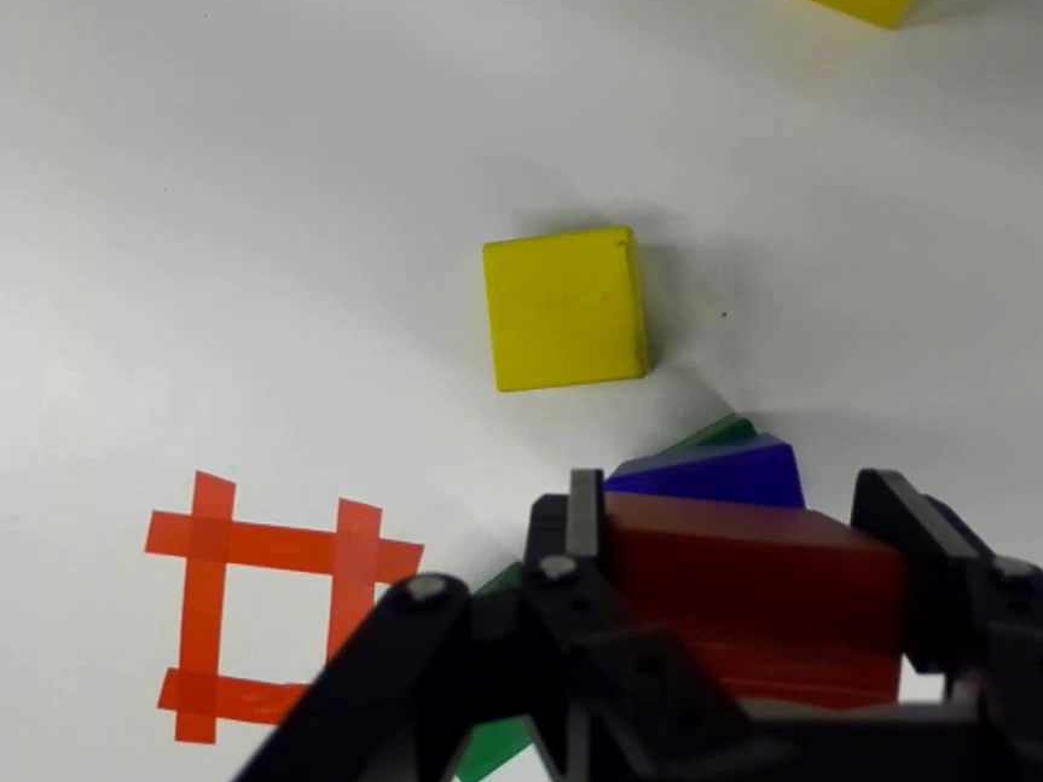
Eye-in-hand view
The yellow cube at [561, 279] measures 5.0 centimeters across.
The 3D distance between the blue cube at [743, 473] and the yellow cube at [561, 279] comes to 9.2 centimeters.
